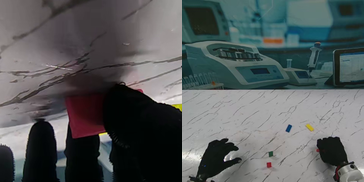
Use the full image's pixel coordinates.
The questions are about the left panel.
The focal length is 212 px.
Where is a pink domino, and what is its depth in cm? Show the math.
Position in the image: (85, 115)
Edge pixels: (83, 95), (88, 136)
Size in the image = √((88 − 83)² + (136 − 95)²) = 41 px
Real size ≈ 1.8 cm
Distance from the camera = focal length × real size ÷ size in the image = 212 × 1.8 ÷ 41 = 9.3 cm
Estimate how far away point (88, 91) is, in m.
0.09
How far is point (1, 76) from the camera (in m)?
0.07
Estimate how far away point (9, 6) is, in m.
0.04
